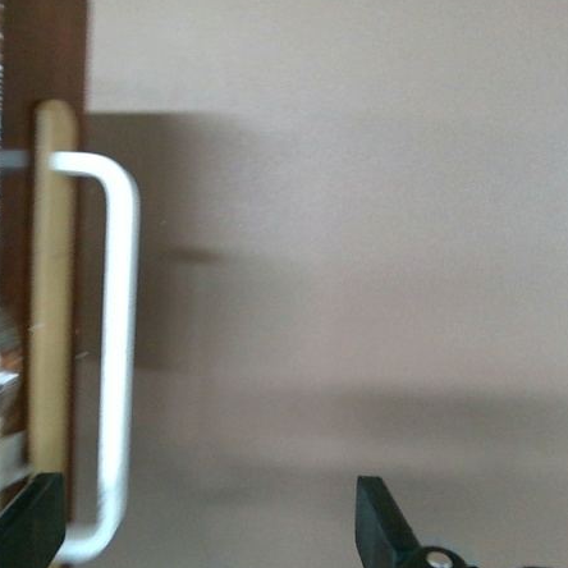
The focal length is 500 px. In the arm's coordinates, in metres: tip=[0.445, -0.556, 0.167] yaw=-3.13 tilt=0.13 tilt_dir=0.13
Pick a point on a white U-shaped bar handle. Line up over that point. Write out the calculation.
White U-shaped bar handle: at (87, 540)
Where the gripper would land: (261, 364)
Error right in the image ≈ -0.060 m
Error up in the image ≈ -0.042 m
Image right, in the arm's axes = (cos(yaw), sin(yaw)) = (cos(-3.13), sin(-3.13)) = (-1.000, -0.012)
Image up, in the arm's axes = (-sin(yaw), cos(yaw)) = (0.012, -1.000)
Move = error right * image right + error up * image up = -0.060 * (-1.000, -0.012) + (-0.042) * (0.012, -1.000) = (0.059, 0.043) m
Goal = tip + move = (0.445, -0.556) + (0.059, 0.043) = (0.504, -0.513) m
Length of the move = sqrt(0.059^2 + 0.043^2) = 0.073 m
Lined up before moving (within 0.02 m)? 0.073 >= 0.02, so no
